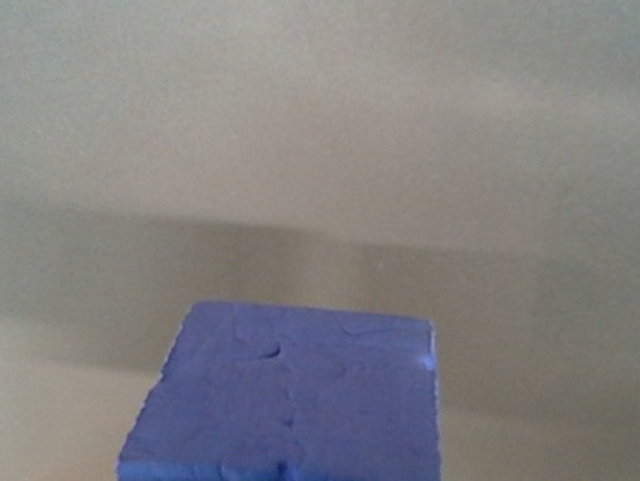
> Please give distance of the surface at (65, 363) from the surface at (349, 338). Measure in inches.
It's about 6 inches.
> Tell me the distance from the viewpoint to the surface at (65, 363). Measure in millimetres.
That's 259 millimetres.
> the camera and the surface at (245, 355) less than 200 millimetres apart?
yes
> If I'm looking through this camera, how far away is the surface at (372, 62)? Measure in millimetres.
The camera is 199 millimetres from the surface at (372, 62).
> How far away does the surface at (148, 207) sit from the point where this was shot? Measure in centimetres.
Its depth is about 23 centimetres.
